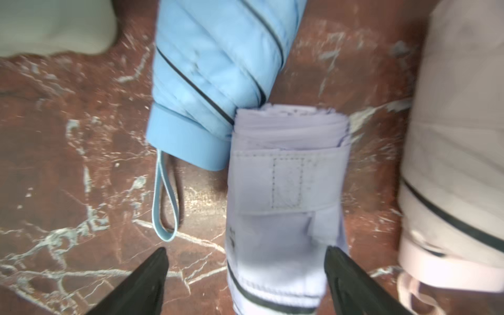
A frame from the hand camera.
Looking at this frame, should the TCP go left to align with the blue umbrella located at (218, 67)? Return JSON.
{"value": true}
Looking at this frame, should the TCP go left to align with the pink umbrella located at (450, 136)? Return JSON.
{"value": false}
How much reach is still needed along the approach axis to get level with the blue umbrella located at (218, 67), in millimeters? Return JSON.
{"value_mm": 32}
